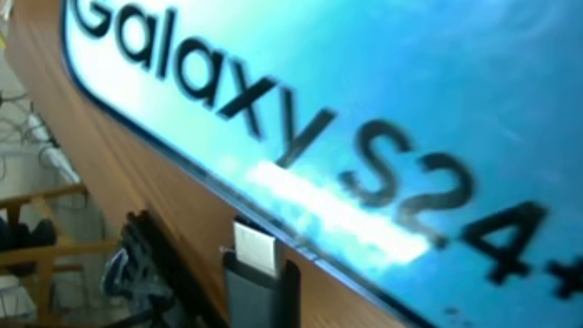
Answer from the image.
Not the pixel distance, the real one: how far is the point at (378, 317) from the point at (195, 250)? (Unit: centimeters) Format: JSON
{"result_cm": 18.9}

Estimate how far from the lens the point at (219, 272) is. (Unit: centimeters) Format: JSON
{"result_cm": 42.9}

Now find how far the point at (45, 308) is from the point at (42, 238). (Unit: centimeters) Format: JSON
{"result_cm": 28.4}

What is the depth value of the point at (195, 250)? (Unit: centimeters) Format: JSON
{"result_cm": 45.1}

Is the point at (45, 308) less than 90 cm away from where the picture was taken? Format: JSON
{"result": false}

